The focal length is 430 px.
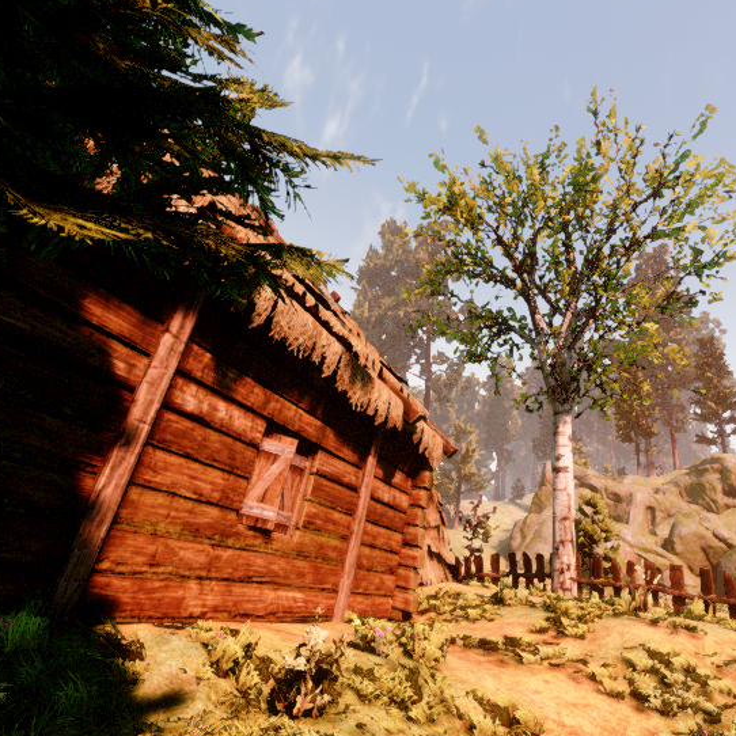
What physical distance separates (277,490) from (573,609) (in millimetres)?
5672

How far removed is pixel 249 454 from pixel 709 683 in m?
5.99

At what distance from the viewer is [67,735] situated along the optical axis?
2.45 m

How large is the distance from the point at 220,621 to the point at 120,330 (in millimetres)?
3172

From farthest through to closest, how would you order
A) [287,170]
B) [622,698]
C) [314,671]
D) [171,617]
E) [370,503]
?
[370,503]
[622,698]
[171,617]
[314,671]
[287,170]

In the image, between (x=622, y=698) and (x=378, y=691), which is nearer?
(x=378, y=691)

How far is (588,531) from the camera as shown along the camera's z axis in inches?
540

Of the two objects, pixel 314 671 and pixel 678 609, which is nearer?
pixel 314 671

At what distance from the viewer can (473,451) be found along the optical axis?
208 ft

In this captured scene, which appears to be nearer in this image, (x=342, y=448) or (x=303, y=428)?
(x=303, y=428)

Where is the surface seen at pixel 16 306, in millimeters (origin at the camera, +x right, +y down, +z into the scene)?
(-2542, -443, 3333)

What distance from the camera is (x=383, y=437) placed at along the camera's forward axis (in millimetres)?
7828

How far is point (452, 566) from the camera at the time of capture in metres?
11.1

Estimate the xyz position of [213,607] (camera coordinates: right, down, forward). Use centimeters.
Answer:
(-161, 252, 461)

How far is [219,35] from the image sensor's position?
4.02ft

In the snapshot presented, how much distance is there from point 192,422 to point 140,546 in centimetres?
120

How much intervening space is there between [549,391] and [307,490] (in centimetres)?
1016

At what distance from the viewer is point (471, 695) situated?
404 centimetres

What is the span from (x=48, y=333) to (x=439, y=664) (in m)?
4.93

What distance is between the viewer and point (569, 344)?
47.4 ft

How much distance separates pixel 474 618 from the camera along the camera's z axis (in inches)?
289

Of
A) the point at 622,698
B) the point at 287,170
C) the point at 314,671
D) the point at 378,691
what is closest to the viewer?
the point at 287,170

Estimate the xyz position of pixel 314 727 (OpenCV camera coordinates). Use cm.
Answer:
(-40, 274, 328)
